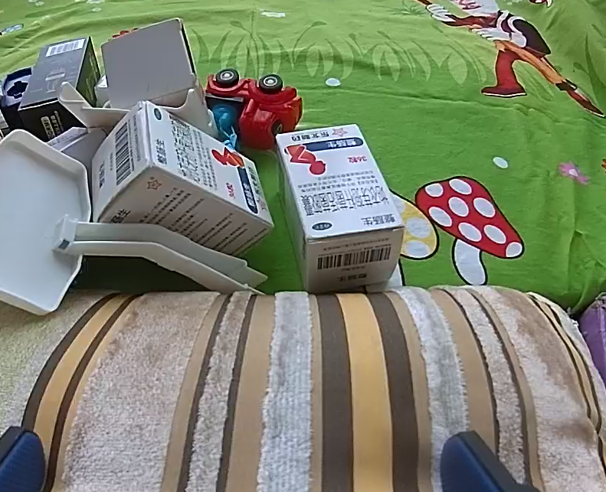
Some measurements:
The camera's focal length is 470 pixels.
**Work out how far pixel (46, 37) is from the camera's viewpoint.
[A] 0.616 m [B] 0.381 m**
B

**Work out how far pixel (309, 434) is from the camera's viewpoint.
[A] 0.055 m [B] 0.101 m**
B

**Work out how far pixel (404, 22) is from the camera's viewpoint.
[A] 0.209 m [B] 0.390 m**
B

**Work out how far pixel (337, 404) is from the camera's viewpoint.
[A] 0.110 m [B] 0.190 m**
A

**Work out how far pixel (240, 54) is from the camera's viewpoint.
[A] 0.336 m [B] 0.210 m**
A

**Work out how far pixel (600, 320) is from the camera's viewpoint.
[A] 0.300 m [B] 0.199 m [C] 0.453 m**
B

